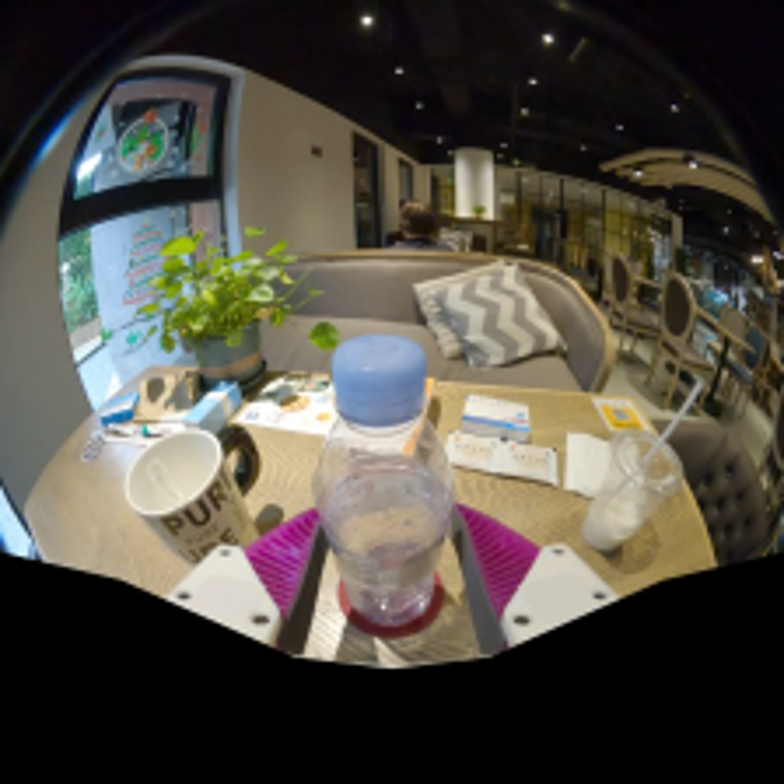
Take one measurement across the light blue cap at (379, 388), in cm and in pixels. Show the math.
Physical size ~ 2.7 cm
Opposite edges: (379, 337), (379, 425)
Size in pixels = 425 - 337 = 88 px
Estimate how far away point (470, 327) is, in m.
1.070
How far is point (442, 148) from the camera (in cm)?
419.9
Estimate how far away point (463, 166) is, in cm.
379.7
